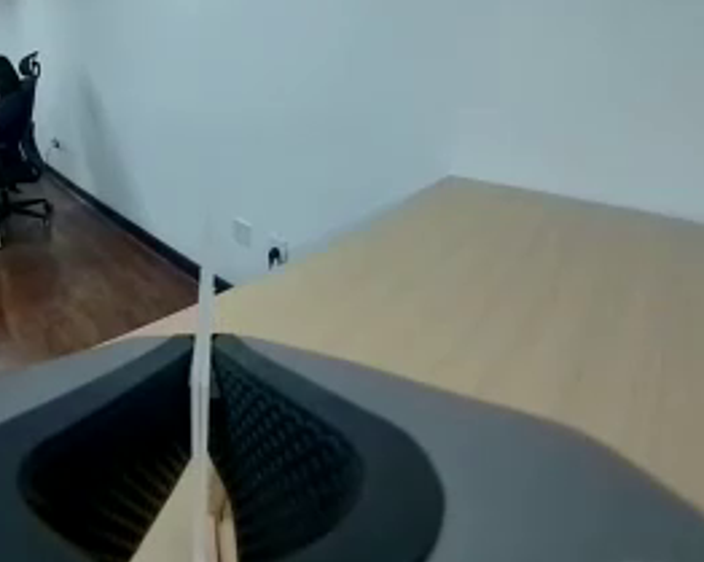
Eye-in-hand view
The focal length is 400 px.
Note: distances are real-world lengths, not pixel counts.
> Checking: how far is pixel (108, 151) from pixel (463, 130)?
It comes to 2.05 meters.
> Checking: how far is pixel (237, 114) from pixel (111, 25)?
It comes to 1.10 meters.
> Checking: how far is pixel (546, 246) from pixel (49, 82)?
It comes to 3.44 meters.
> Pixel (111, 25) and pixel (108, 151): which one is nearer to the camera?
Should be pixel (111, 25).
> Which one's nearer, pixel (49, 82) or pixel (546, 246)?
Going with pixel (546, 246).
> I'm trying to tell which is farther from the camera, pixel (533, 189) or pixel (237, 114).
The farther one is pixel (237, 114).
